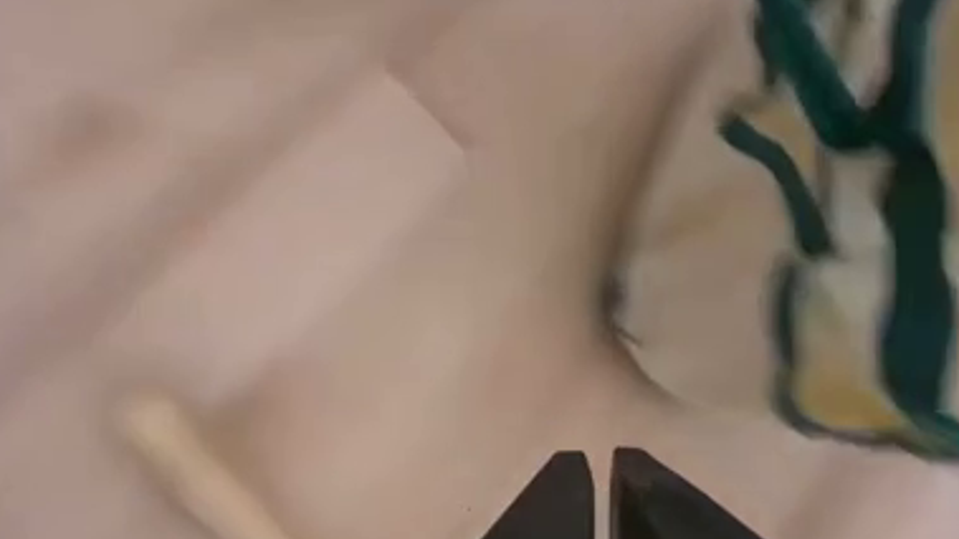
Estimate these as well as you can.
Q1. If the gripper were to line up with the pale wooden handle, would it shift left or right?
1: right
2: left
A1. 2

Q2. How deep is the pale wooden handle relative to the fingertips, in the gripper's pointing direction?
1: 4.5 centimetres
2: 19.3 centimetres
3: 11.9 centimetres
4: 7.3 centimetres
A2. 3

